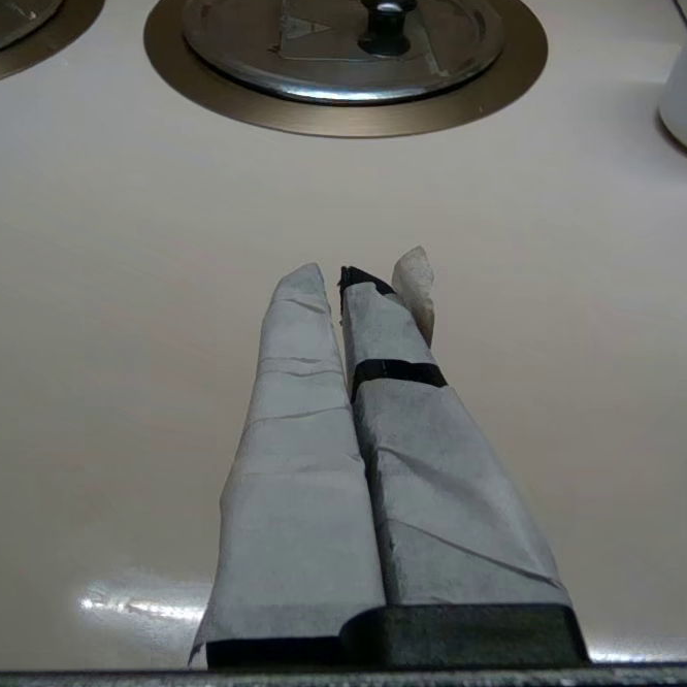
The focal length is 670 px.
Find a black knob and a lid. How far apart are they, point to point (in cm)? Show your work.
Black knob: at (390, 2), depth ~ 48.8 cm
Lid: at (312, 25), depth ~ 50.3 cm
Offset in the image plane ~ 5.8 cm
Depth offset = 50.3 - 48.8 = 1.5 cm
Total distance = sqrt(offset in the image plane**2 + depth offset**2) = sqrt(5.8**2 + 1.5**2) = 6.0 cm
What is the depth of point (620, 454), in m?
0.27
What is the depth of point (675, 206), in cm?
37.4
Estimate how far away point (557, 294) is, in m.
0.33
